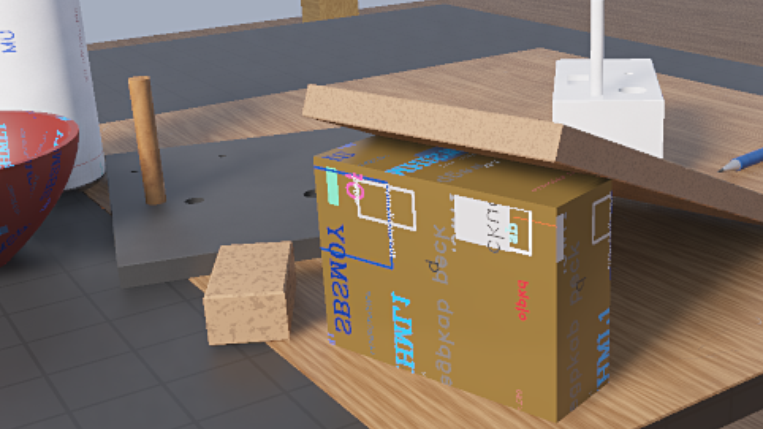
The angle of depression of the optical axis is 19°.
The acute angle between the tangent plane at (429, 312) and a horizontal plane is 90°.
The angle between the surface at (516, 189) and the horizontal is 0°.
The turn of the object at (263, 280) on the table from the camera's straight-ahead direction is 0°.
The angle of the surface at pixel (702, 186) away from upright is 0°.
